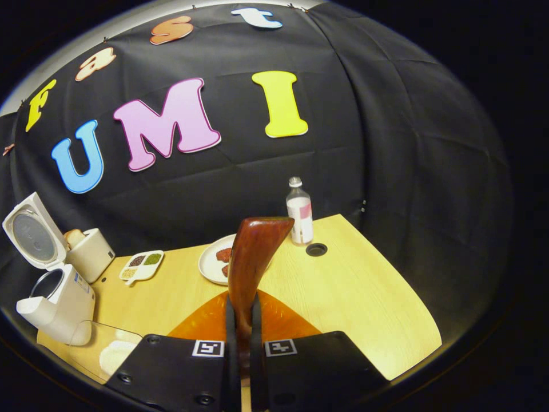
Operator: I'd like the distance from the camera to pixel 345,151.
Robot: 26.1in
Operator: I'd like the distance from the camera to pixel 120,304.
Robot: 11.3in
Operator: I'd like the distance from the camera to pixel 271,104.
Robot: 21.1in
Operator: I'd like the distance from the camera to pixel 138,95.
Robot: 15.5in
